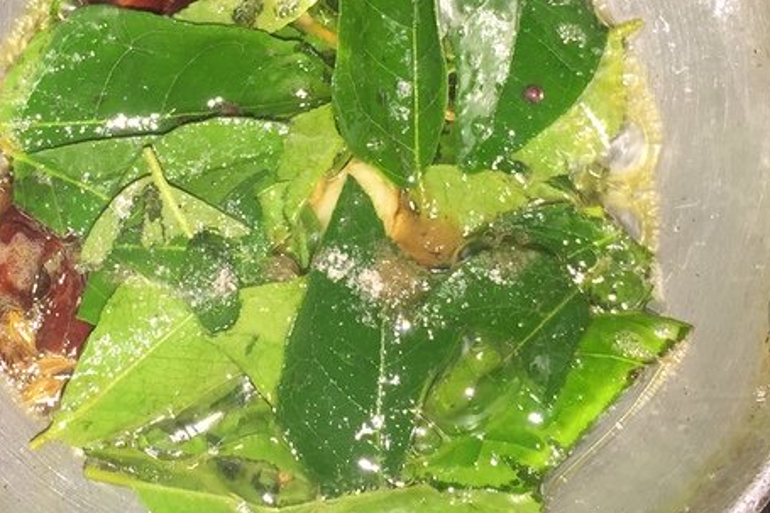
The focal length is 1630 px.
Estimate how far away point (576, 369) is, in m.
0.190
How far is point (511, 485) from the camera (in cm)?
18.6
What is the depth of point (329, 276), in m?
0.184
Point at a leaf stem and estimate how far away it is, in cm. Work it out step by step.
Position in the image: (166, 192)
Edges: (144, 148), (188, 236)
Size in pixels = √((188 − 144)² + (236 − 148)²) = 98 px
Physical size ≈ 1.1 cm
Depth = focal length × physical size ÷ size in pixels = 1630 × 1.1 ÷ 98 = 18.3 cm
